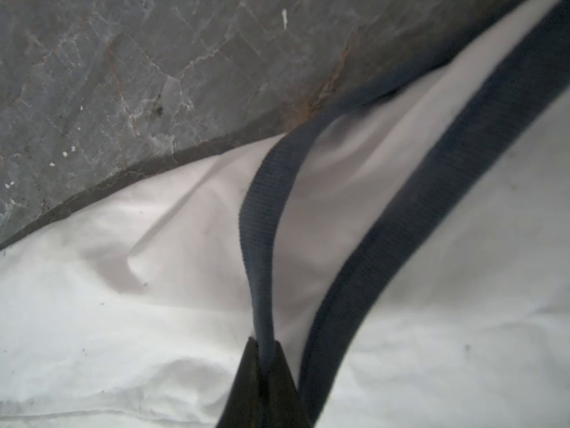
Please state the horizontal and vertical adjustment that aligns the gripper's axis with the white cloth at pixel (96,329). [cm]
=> Left 9.9 centimeters; down 3.3 centimeters.
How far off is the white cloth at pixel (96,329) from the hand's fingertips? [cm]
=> 11.0 centimeters.
